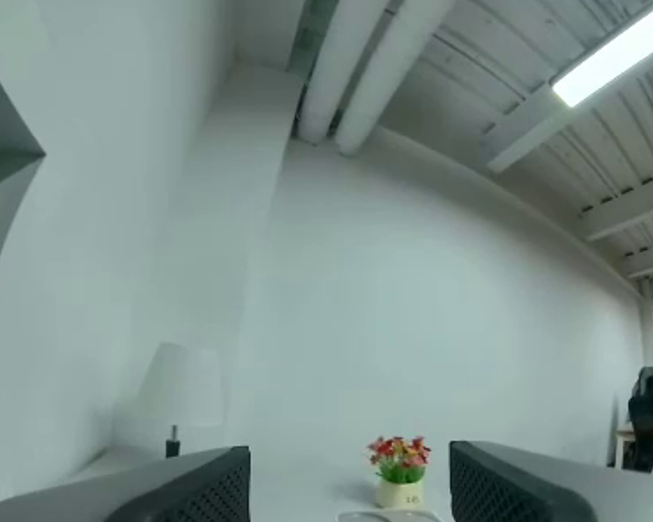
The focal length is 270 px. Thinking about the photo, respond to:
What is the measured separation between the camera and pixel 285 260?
1.276 m

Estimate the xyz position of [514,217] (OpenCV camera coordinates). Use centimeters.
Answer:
(157.2, -41.5, 197.5)

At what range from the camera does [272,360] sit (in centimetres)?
110.0

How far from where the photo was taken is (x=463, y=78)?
5.065ft

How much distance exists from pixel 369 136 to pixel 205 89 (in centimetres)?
105.1

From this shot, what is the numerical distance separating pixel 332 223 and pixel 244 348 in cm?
76.9

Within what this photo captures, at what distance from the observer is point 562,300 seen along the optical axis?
188.7 centimetres

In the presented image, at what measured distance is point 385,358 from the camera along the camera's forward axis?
125.2 cm

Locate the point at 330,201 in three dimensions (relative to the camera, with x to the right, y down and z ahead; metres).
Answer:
(0.023, -0.324, 1.464)

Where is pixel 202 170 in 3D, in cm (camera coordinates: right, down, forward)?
(-51.6, -38.9, 106.7)

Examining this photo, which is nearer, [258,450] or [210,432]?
[210,432]

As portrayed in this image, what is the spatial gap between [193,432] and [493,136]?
2551 millimetres

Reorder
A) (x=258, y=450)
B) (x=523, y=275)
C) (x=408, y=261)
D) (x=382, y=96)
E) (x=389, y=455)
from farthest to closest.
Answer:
(x=523, y=275)
(x=408, y=261)
(x=382, y=96)
(x=258, y=450)
(x=389, y=455)

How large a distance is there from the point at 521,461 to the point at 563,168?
295.8 centimetres

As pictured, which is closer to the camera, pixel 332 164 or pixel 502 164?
pixel 332 164

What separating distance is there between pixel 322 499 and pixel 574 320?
2.726m

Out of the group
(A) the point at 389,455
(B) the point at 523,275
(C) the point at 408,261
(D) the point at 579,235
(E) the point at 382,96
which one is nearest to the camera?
(A) the point at 389,455

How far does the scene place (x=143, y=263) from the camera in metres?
0.850

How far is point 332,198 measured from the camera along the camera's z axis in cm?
147.5

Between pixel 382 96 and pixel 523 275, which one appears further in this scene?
pixel 523 275

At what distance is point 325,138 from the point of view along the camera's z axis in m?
1.616

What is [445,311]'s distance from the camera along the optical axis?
4.761 feet

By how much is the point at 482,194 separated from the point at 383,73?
1293mm
